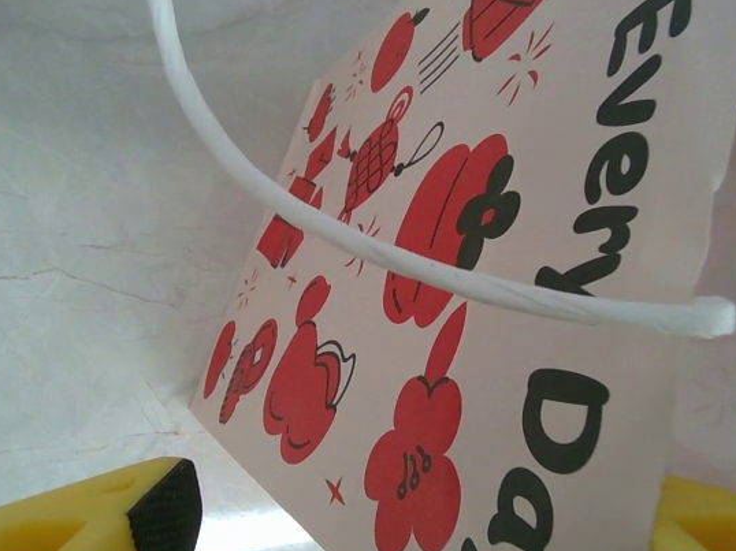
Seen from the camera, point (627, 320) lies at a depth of 7.0 cm.
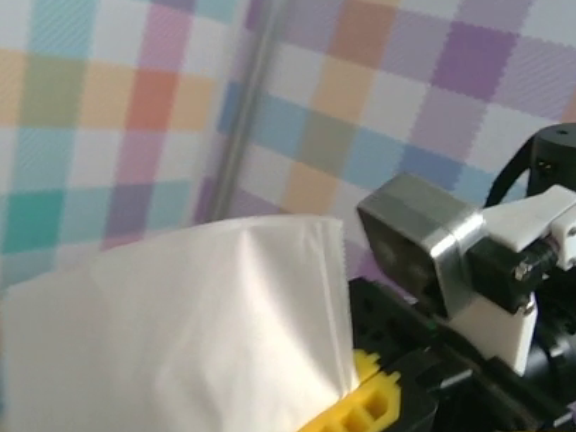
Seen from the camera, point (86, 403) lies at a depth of 19.0 cm.
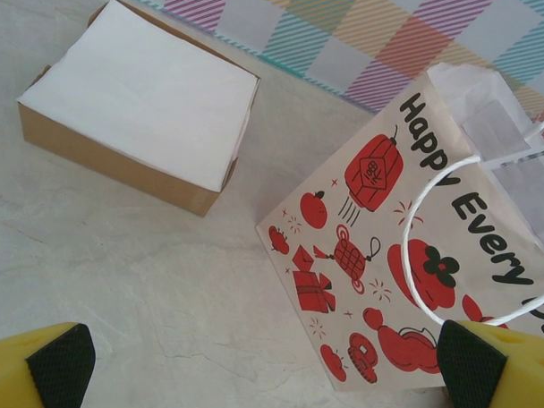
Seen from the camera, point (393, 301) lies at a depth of 28.9 cm.
